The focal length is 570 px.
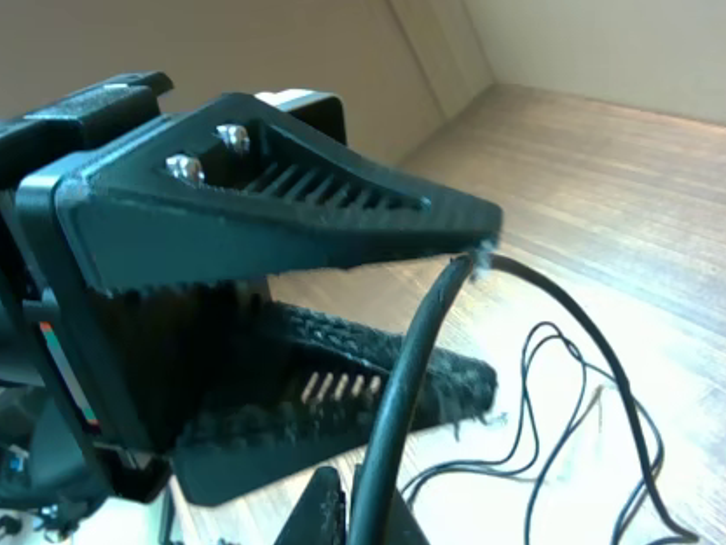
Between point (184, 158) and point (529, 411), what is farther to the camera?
point (529, 411)

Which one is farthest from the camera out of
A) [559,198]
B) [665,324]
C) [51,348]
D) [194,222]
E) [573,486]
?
[559,198]

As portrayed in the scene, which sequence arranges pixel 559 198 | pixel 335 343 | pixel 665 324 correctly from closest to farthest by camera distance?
pixel 335 343 → pixel 665 324 → pixel 559 198

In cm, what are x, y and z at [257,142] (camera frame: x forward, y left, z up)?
(13.3, 2.5, 3.0)

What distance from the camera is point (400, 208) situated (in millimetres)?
114

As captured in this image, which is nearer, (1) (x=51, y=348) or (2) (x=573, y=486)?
(1) (x=51, y=348)

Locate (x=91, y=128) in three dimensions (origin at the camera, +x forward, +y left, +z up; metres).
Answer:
(0.128, 0.062, 0.033)

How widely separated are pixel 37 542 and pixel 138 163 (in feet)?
8.407

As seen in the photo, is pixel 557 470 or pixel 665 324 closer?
pixel 557 470

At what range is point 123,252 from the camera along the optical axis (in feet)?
0.336

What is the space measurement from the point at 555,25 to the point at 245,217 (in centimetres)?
79.1

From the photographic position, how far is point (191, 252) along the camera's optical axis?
0.339 ft

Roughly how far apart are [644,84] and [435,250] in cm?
73.4

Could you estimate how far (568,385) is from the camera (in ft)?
1.765

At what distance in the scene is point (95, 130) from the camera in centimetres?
12.9

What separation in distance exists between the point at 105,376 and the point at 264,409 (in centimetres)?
4.0

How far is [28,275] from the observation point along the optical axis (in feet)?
0.387

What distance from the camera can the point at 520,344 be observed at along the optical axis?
598mm

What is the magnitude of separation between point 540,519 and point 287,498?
281mm

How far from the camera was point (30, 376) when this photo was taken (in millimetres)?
144

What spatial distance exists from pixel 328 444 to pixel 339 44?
82.0 cm

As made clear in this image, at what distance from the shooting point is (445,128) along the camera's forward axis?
974mm

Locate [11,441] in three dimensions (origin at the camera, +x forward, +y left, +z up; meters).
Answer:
(1.777, 1.129, -0.541)
